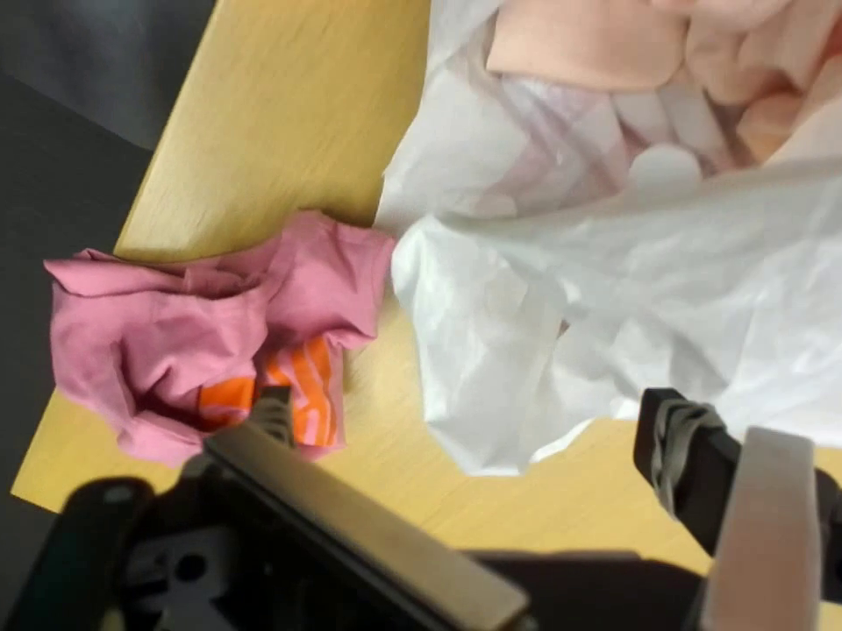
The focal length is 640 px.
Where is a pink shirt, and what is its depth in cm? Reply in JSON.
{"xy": [181, 334], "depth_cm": 39.7}
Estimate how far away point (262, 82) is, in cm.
35.0
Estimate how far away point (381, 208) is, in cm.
36.1
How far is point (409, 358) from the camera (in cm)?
44.7
